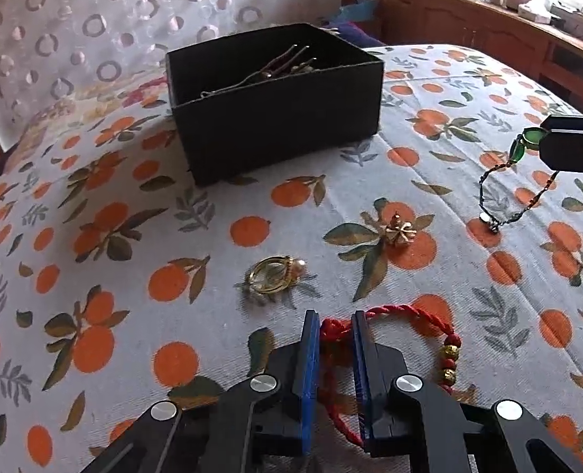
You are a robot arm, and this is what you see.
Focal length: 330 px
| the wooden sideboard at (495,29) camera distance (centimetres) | 96.7 |
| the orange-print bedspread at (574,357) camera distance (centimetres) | 9.9 |
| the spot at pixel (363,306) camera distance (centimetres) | 13.4 |
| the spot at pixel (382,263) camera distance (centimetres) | 14.7 |
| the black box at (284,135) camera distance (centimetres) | 18.7 |
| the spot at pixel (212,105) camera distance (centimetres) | 15.6 |
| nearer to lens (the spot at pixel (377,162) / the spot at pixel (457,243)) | spot at pixel (457,243) |
